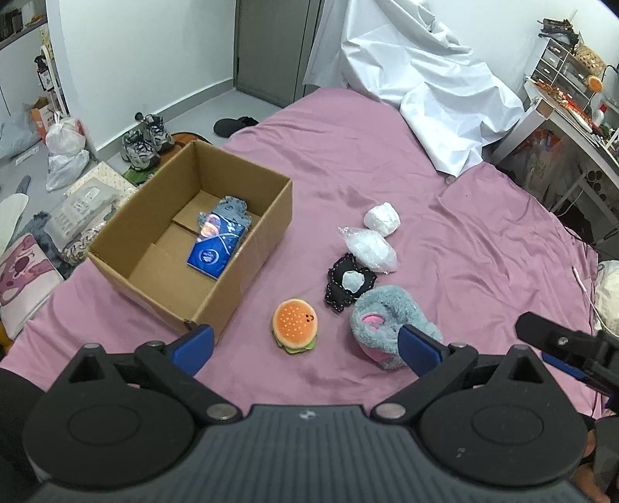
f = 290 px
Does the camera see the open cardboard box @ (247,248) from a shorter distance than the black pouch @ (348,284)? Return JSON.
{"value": true}

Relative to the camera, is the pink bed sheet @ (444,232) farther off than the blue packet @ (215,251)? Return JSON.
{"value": true}

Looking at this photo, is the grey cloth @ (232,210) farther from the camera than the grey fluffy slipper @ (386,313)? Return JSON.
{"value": true}

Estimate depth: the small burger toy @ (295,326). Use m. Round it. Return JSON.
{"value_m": 0.30}

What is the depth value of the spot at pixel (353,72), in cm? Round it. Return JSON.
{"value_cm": 62}

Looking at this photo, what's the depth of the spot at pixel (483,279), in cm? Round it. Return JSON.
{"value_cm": 37}

